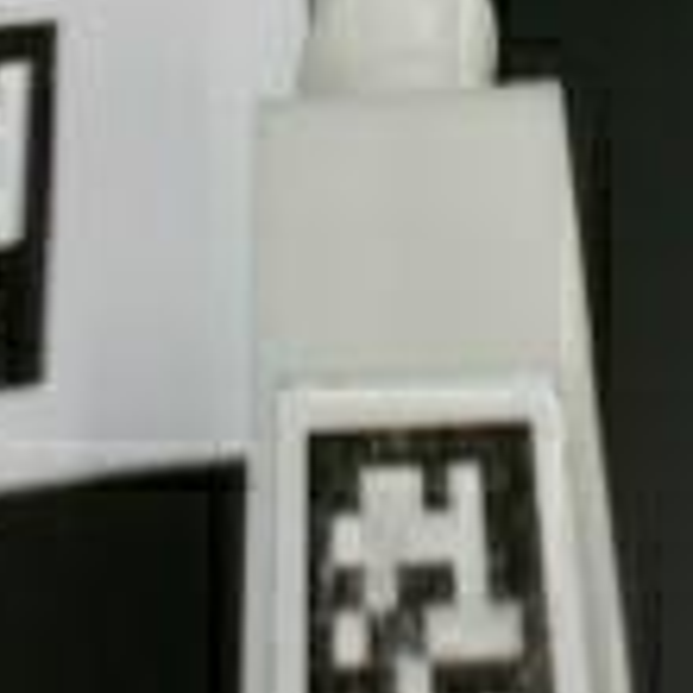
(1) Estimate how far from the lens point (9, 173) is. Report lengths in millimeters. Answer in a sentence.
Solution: The camera is 190 mm from point (9, 173).
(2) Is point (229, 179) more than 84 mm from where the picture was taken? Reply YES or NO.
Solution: YES.
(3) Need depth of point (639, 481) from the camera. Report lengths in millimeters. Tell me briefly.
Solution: About 174 mm.
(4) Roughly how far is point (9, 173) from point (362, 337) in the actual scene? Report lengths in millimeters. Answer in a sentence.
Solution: I'd say 119 mm.
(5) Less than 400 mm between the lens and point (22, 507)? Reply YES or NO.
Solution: YES.
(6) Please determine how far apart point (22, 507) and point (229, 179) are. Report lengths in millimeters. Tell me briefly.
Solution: Approximately 51 mm.
